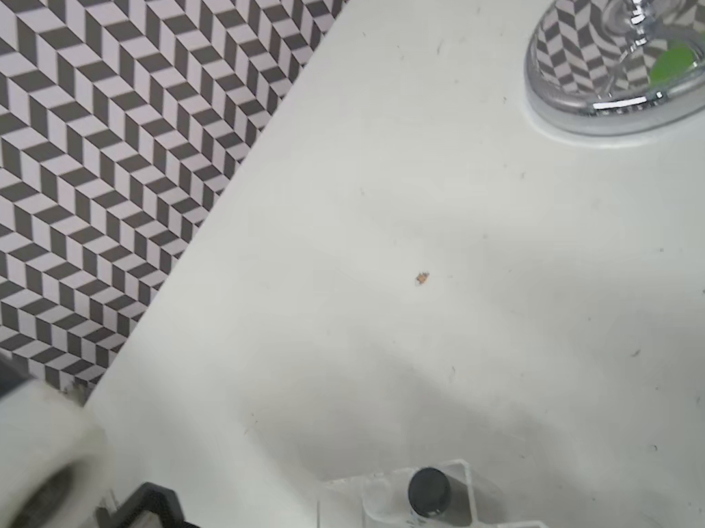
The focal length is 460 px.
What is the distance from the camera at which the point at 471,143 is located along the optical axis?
38.3 cm

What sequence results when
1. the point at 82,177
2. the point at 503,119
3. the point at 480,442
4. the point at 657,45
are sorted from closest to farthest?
the point at 480,442 < the point at 657,45 < the point at 503,119 < the point at 82,177

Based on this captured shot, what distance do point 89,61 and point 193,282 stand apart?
0.233m

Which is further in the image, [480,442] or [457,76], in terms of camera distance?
[457,76]

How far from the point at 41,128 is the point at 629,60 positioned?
1.656ft

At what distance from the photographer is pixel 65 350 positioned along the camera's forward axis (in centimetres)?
52.8

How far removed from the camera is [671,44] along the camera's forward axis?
0.313m

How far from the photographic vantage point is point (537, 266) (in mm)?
303

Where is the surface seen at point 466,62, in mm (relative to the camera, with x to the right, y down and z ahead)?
(95, -158, 432)

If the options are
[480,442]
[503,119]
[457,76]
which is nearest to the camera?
[480,442]

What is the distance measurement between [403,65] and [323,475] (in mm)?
364

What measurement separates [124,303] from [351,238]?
339mm

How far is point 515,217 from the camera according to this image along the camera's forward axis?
32.9 cm

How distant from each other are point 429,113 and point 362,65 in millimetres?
131

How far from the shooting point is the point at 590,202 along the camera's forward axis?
1.010 ft

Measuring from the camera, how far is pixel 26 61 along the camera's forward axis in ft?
1.432

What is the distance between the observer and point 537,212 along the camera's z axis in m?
0.323

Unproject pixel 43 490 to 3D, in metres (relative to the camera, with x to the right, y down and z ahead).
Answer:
(-0.070, 0.048, 0.091)

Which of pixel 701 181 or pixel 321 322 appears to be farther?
pixel 321 322

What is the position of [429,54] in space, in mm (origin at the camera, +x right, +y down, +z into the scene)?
(69, -178, 466)

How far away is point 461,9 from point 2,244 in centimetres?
51.0

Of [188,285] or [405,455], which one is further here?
[188,285]

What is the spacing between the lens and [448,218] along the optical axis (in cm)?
35.7
